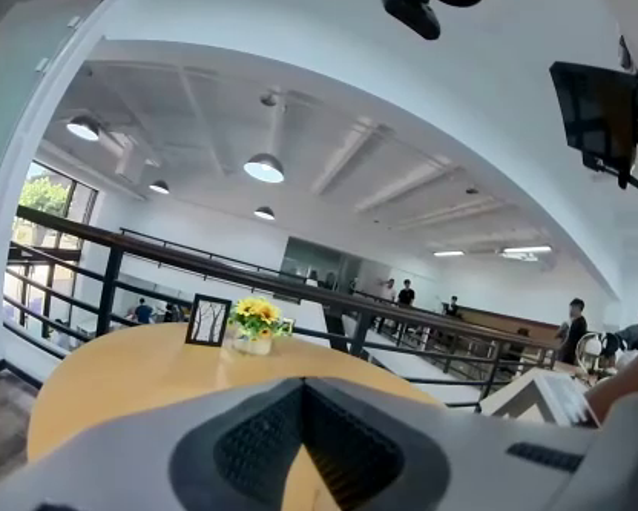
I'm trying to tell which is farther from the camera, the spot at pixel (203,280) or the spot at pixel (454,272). spot at pixel (454,272)
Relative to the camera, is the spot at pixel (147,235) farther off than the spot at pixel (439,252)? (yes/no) no
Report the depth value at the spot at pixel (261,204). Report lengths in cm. 582
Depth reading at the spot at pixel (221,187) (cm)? 555
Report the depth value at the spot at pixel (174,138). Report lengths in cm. 411
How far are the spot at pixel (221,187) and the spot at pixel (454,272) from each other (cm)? 663
